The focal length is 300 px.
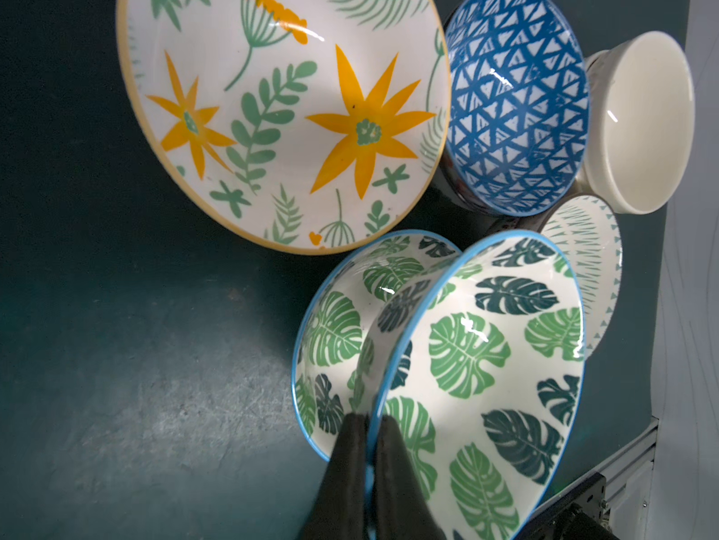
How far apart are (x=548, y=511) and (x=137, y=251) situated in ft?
1.553

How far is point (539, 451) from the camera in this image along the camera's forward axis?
138mm

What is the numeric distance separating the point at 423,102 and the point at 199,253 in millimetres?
129

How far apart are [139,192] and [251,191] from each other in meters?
0.056

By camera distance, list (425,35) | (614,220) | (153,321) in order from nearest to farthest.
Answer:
(425,35)
(153,321)
(614,220)

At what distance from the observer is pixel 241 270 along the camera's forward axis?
0.167 m

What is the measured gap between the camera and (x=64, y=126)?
0.129 metres

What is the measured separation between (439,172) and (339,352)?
103 mm

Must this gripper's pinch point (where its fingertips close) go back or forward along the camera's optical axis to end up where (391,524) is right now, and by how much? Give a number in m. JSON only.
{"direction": "back", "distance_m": 0.036}

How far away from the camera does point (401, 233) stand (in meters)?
0.145

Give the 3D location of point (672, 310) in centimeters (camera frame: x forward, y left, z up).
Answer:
(45.8, -49.9, -6.0)

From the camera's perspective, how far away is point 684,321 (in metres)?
0.447

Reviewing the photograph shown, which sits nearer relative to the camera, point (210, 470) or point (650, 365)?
point (210, 470)

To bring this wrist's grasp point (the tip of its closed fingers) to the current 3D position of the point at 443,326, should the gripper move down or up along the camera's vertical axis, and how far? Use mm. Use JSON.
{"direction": "up", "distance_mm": 22}

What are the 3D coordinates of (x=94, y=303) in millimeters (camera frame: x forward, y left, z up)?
(140, 118, -14)

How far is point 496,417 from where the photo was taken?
15.1 centimetres

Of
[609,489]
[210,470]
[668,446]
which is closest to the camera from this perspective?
[210,470]

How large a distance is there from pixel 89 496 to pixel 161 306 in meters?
0.087

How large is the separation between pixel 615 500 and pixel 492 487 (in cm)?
50.9

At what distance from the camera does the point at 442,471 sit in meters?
0.140

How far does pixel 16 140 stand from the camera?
0.123 meters

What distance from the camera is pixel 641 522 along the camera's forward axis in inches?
19.95

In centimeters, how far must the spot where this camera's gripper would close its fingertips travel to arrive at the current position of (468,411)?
8.1

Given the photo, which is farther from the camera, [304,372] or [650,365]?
[650,365]

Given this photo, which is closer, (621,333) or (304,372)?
(304,372)

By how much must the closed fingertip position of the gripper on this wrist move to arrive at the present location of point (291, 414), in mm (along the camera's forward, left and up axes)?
(93, 46, -34)

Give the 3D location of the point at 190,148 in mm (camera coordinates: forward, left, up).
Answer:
(106, 58, 39)
